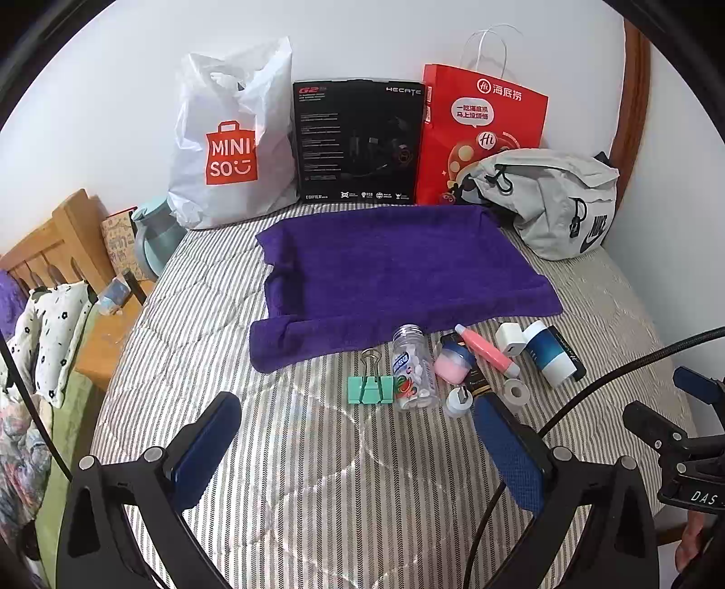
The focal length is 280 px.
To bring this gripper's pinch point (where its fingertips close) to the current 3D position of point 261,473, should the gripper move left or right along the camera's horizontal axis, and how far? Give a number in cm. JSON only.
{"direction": "left", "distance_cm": 8.3}

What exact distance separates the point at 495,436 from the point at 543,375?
0.240 m

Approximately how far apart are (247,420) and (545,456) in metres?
0.243

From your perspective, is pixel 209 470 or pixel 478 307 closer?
pixel 209 470

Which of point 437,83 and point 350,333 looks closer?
point 350,333

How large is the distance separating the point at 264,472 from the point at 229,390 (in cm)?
9.4

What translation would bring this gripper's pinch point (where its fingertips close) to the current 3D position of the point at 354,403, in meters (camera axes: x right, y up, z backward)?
(-0.003, -0.046, -0.115)

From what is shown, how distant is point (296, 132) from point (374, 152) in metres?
0.136

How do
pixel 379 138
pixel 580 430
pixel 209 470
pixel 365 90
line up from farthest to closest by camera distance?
pixel 379 138
pixel 365 90
pixel 580 430
pixel 209 470

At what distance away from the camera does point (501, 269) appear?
0.369m

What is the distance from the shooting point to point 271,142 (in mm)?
351

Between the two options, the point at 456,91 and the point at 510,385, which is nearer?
the point at 510,385

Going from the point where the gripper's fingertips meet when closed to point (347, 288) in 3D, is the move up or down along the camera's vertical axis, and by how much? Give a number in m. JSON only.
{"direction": "up", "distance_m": 0.066}

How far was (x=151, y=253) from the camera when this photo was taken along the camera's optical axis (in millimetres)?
436

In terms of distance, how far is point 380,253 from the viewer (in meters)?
0.385

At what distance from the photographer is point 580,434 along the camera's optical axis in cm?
20.7

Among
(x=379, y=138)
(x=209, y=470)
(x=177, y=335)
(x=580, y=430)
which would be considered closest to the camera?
(x=209, y=470)

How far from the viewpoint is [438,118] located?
349 mm

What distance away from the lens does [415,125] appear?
14.69 inches

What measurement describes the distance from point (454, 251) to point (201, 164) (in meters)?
0.423

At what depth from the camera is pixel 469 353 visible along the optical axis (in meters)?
0.245

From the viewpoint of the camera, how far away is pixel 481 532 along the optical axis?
16.2 centimetres

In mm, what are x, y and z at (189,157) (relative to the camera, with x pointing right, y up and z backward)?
(-277, 257, -341)

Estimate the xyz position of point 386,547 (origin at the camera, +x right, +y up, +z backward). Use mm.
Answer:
(22, -184, -162)

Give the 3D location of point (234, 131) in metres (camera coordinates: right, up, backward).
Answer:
(-0.182, 0.269, -0.314)

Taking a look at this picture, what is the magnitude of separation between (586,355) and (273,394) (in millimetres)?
382

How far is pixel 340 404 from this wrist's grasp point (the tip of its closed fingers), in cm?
12.9
